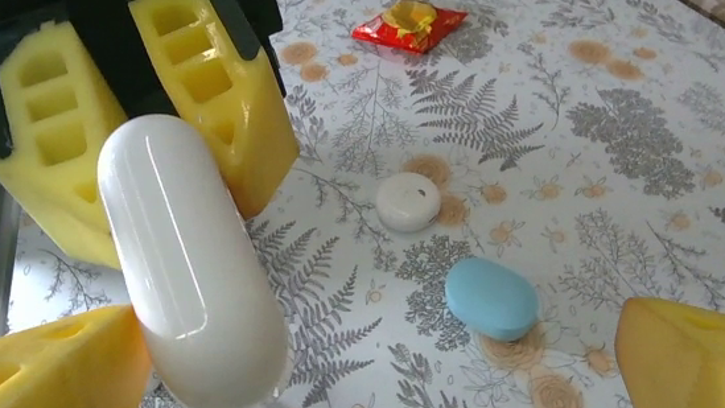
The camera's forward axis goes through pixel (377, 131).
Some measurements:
1. Work out the vector from the gripper's fingertips to the round disc, giving x, y, z in centimeters along the camera axes x right, y down, z forward.
2.2, 1.7, 28.8
